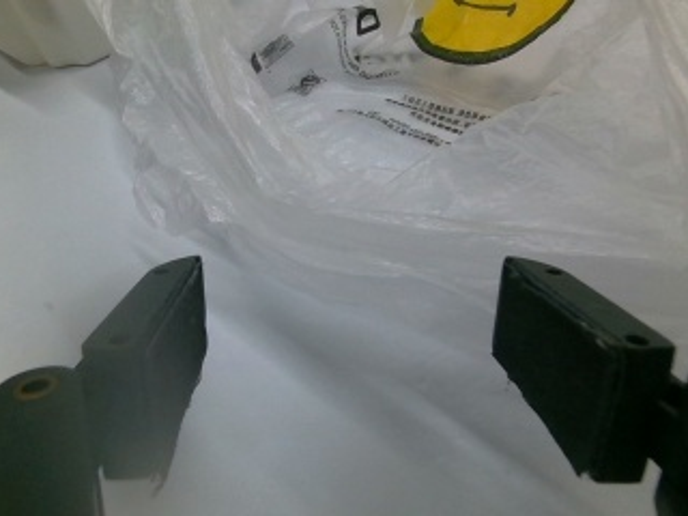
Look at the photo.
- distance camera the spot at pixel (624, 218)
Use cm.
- That's 18.6 cm.
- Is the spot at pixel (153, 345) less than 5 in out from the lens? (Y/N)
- Y.
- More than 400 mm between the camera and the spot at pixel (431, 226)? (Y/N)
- N.
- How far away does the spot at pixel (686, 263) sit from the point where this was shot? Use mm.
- 172 mm or so.
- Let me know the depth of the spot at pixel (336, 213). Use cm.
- It's roughly 19.3 cm from the lens.
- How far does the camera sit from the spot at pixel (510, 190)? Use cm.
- Close to 19.6 cm.
